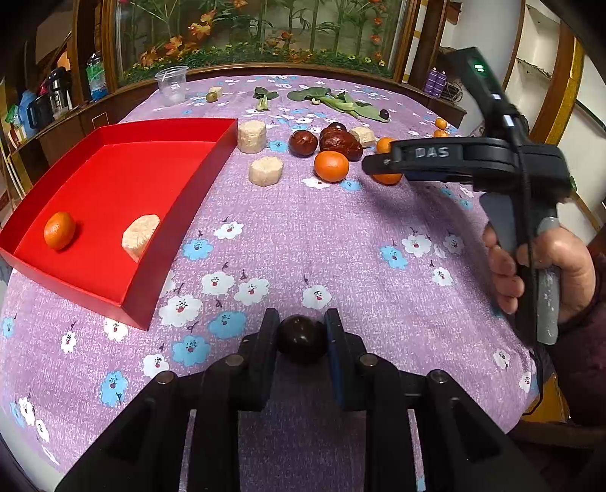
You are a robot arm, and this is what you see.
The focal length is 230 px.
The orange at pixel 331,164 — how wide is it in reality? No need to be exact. approx. 33 millimeters
